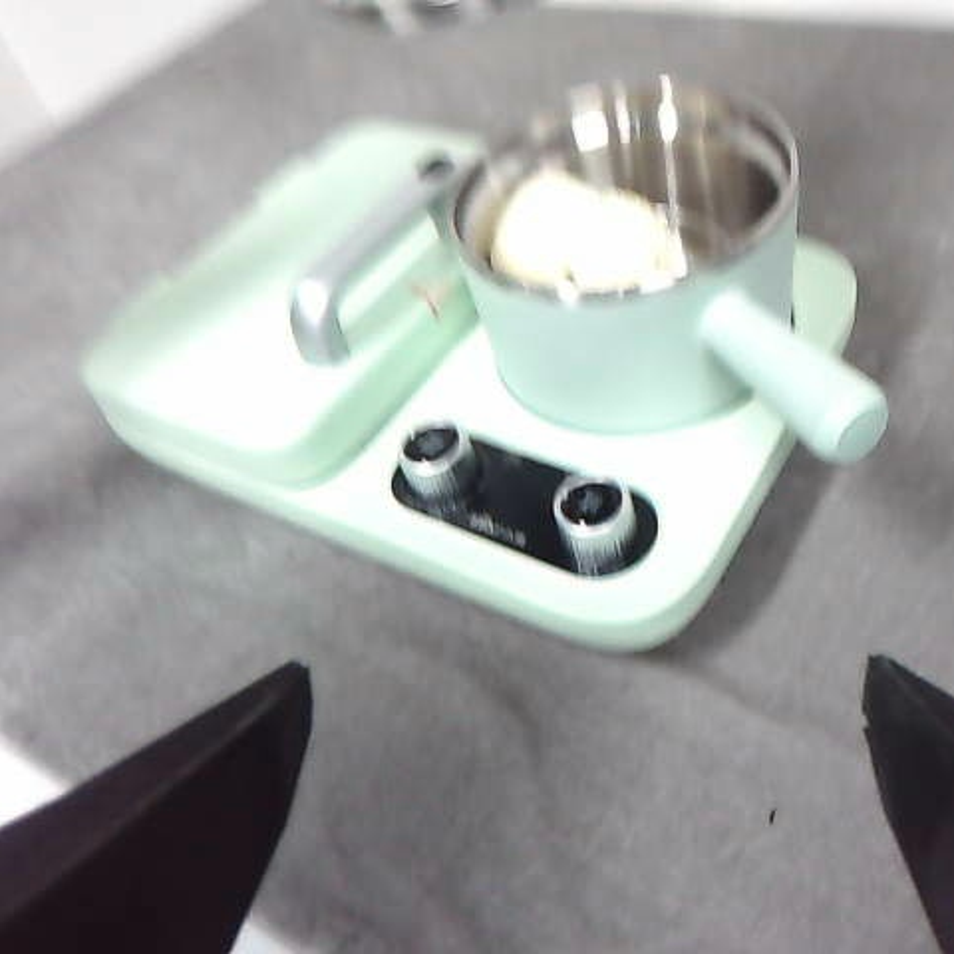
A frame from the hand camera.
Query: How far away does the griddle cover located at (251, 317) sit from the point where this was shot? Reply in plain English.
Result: 46.7 centimetres from the camera.
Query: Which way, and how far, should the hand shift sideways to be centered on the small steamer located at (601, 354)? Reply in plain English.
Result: Should be 0.6 centimetres to the right.
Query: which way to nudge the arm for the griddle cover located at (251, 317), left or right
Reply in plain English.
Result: My answer: left.
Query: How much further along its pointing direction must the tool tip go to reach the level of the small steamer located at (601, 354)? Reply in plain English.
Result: 26.4 centimetres.
